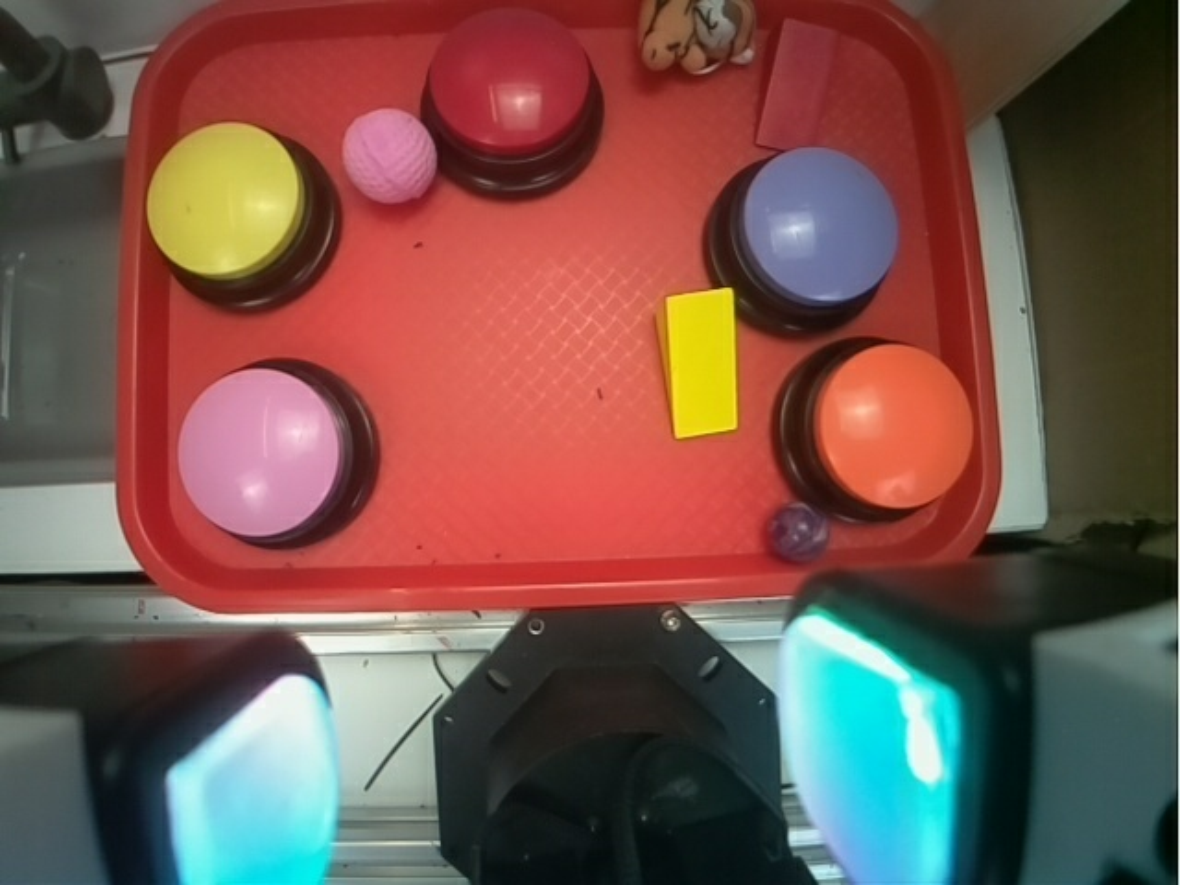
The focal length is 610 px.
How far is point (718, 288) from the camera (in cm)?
29.2
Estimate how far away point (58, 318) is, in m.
0.29
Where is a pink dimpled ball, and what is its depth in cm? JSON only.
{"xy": [389, 155], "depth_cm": 25.9}
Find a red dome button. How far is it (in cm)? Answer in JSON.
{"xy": [511, 89], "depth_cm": 25.8}
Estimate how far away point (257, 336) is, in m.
0.28
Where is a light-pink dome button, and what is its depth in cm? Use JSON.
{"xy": [270, 452], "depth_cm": 24.3}
